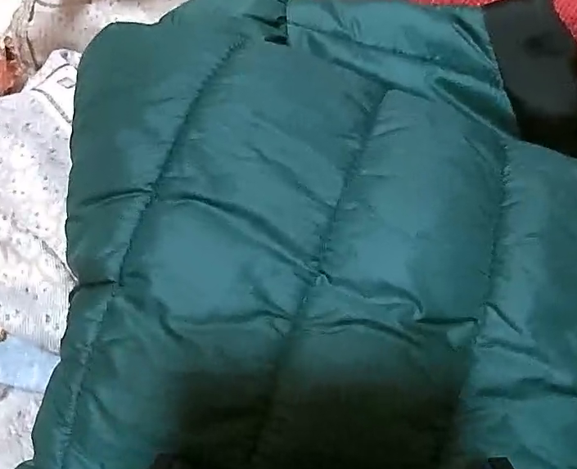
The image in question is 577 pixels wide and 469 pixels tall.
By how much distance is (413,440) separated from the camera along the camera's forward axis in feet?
0.354

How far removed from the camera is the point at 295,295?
0.404ft

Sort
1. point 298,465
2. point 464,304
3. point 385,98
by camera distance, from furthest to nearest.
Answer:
1. point 385,98
2. point 464,304
3. point 298,465

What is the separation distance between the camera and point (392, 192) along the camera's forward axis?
144 millimetres

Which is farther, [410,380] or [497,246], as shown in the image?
[497,246]

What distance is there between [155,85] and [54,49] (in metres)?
0.156

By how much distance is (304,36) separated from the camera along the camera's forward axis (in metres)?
0.186

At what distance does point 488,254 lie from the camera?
13.6 cm

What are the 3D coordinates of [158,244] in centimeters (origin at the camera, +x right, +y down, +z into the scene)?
(-3.5, 0.2, 13.2)

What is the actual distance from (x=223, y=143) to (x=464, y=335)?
86 millimetres

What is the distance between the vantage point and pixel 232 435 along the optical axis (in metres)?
0.109

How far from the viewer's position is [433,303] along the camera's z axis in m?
0.125

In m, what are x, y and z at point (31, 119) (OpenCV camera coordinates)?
(-0.113, -0.056, 0.201)

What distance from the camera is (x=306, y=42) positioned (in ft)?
0.609

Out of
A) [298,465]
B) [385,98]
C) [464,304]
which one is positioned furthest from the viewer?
[385,98]

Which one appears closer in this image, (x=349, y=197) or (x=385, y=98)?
(x=349, y=197)

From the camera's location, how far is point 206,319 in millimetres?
119

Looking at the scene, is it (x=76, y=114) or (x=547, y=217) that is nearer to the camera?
(x=547, y=217)

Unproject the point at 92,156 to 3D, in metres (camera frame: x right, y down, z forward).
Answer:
(-0.063, -0.028, 0.156)

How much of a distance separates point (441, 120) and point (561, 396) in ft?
0.314

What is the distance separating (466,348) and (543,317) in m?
0.028

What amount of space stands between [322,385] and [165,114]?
0.098 metres

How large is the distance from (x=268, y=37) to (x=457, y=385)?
14.1cm
